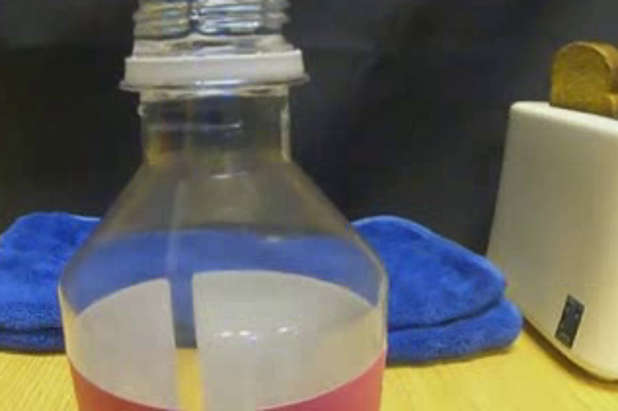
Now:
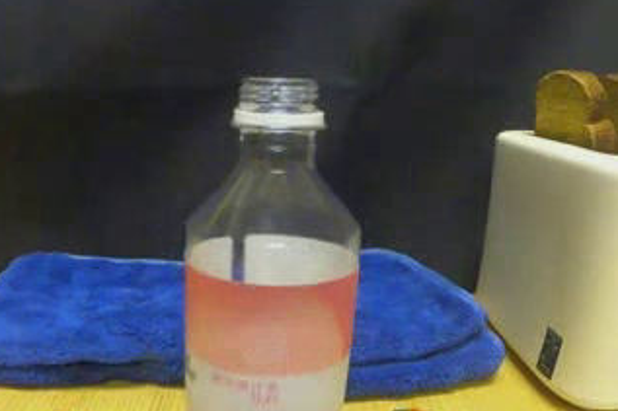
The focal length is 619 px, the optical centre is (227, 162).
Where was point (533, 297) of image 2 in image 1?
[551, 265]
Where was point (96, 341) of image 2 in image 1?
hidden
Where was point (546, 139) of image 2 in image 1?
[564, 109]
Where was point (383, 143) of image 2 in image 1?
[395, 111]
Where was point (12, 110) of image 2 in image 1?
[19, 66]
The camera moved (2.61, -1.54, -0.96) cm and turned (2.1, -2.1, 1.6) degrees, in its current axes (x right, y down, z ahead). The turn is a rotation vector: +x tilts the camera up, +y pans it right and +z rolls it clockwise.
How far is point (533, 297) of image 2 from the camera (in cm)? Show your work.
Same point in image 1: (551, 265)
Lens distortion: too large to triangulate
Estimated depth ≈ 35.1 cm
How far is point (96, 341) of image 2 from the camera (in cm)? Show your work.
Same point in image 1: hidden, so can't triangulate
Estimated depth ≈ 33.7 cm
